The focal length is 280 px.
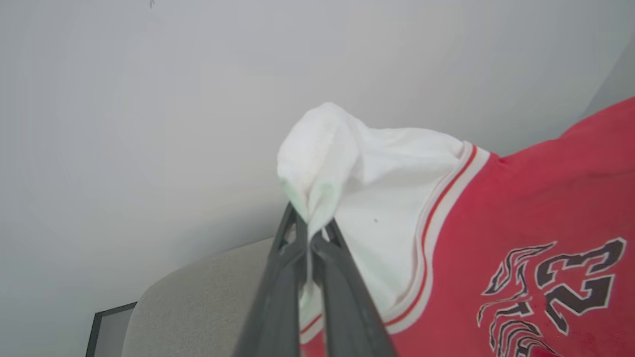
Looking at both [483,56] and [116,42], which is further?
[483,56]

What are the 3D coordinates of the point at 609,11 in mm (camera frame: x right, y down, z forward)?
(451, -258, 395)

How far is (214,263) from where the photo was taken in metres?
0.442

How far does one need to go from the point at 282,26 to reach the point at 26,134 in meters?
0.364

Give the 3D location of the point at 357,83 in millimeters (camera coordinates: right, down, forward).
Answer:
(57, -136, 390)

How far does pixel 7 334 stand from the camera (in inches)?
22.00

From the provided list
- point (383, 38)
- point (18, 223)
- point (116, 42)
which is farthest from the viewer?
point (18, 223)

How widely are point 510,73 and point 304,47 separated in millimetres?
341

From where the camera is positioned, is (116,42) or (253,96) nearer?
(116,42)

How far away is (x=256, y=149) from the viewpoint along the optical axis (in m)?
0.434

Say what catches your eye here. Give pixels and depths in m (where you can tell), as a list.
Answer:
- pale wall (118, 80): 0.315 m
- white sleeve (383, 194)

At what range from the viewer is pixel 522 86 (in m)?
0.463

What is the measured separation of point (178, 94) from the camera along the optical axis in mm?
345

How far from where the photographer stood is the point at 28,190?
1.292 feet

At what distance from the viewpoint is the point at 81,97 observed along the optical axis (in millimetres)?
319

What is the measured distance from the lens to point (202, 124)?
383 mm

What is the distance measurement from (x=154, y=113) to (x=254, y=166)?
0.167 m

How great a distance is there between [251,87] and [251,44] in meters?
0.056
